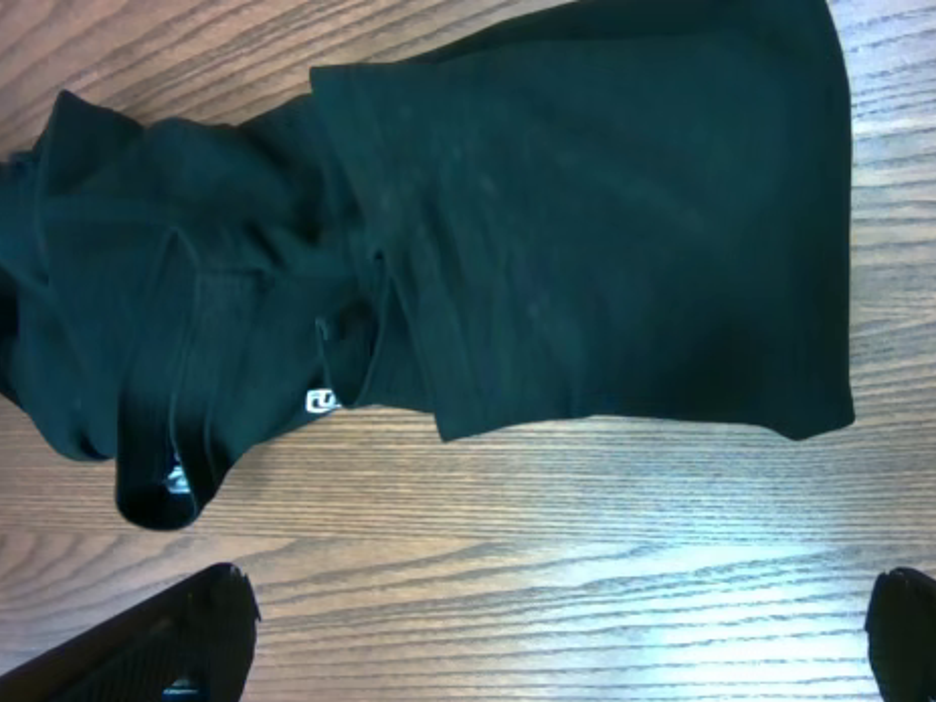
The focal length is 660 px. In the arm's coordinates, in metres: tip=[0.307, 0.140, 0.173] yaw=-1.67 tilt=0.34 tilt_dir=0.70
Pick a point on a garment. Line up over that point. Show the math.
Garment: at (514, 235)
Spot straight below the gripper: (667, 371)
Offset right in the picture ≈ -0.056 m
Offset up in the picture ≈ 0.051 m
Picture right, in the arm's axes = (cos(yaw), sin(yaw)) = (cos(-1.67), sin(-1.67)) = (-0.099, -0.995)
Picture up, in the arm's axes = (-sin(yaw), cos(yaw)) = (0.995, -0.099)
Move = offset right * picture right + offset up * picture up = -0.056 * (-0.099, -0.995) + 0.051 * (0.995, -0.099) = (0.056, 0.051) m
Goal = tip + move = (0.307, 0.140) + (0.056, 0.051) = (0.363, 0.191) m
Distance to move = sqrt(0.056^2 + 0.051^2) = 0.076 m
Lined up to begin with (within 0.02 m)? 0.076 >= 0.02, so no
